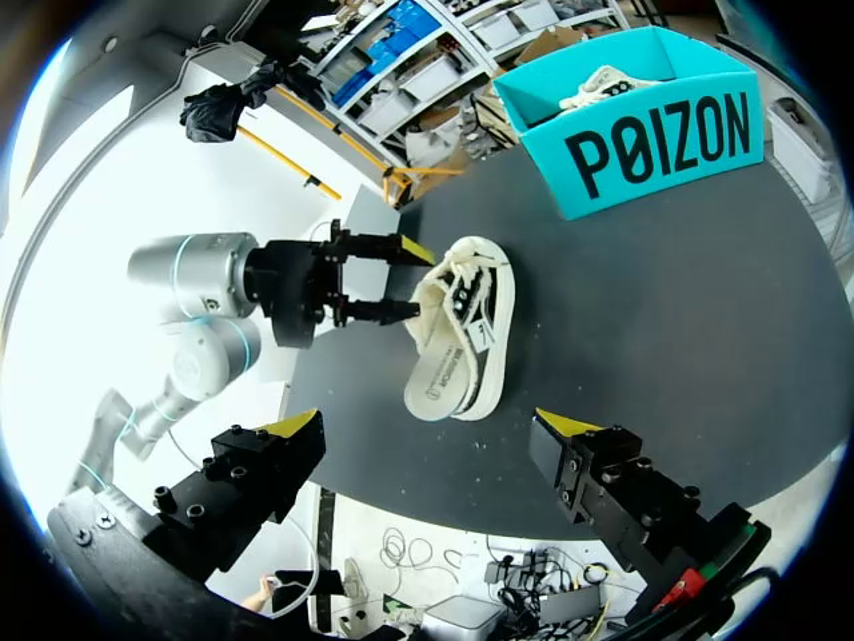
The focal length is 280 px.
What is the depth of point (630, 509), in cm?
3.8
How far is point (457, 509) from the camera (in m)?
0.286
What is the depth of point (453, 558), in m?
0.860
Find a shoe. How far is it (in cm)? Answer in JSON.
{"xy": [462, 333], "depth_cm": 30.0}
